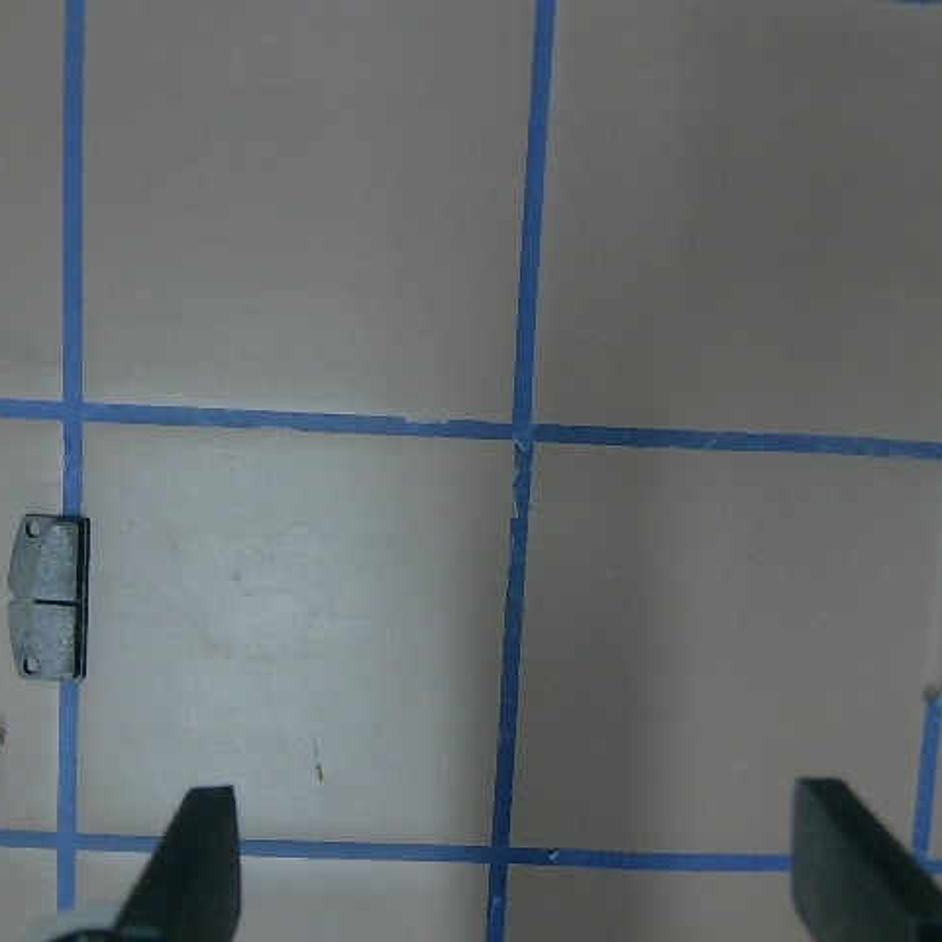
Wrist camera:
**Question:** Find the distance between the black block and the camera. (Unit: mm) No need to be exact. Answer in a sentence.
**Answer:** It's roughly 493 mm from the lens.

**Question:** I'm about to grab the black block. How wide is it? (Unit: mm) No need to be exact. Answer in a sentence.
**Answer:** I'd put it at 41 mm.

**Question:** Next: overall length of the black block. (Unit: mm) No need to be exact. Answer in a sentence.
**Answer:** I'd put the black block at 90 mm.

